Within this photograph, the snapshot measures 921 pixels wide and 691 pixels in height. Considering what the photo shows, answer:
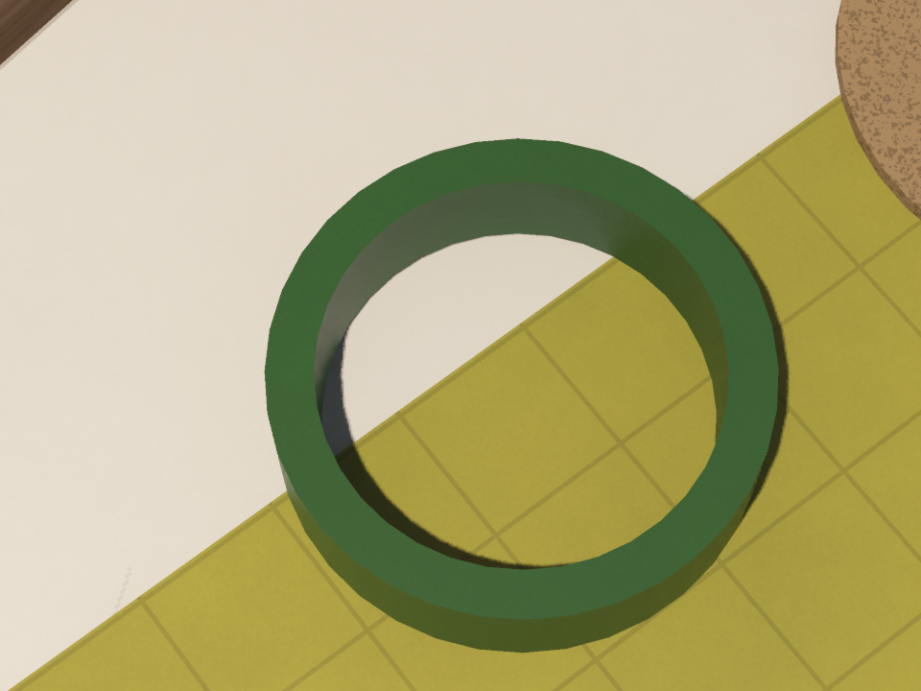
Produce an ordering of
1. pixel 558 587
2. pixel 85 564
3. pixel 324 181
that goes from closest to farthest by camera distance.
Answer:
pixel 558 587 → pixel 85 564 → pixel 324 181

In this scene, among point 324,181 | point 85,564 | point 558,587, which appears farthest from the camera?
point 324,181

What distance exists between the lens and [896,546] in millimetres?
439

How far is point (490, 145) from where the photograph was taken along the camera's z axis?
17.47 inches

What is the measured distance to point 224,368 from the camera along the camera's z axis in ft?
1.492

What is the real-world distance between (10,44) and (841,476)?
0.531 m

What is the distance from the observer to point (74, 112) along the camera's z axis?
47.5cm

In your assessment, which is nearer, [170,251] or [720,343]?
[720,343]

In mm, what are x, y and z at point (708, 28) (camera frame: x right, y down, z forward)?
(51, -65, 482)

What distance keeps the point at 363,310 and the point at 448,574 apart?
0.068 m

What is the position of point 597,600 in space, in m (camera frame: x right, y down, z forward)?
(0.024, 0.045, 0.411)

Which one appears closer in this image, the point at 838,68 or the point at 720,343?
the point at 720,343

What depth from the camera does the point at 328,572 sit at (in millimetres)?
438

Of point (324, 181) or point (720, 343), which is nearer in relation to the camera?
point (720, 343)

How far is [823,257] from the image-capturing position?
46.1 centimetres

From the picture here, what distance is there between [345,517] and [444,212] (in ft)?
0.217

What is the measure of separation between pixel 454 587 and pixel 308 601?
0.037 m

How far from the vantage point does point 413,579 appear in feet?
1.354

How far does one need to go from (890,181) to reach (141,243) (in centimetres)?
15.0

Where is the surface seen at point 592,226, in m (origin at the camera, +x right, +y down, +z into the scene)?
(0.026, -0.023, 0.453)

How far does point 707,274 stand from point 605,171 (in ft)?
0.093

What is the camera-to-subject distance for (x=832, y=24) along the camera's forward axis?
482 mm

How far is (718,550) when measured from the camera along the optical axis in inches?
16.93
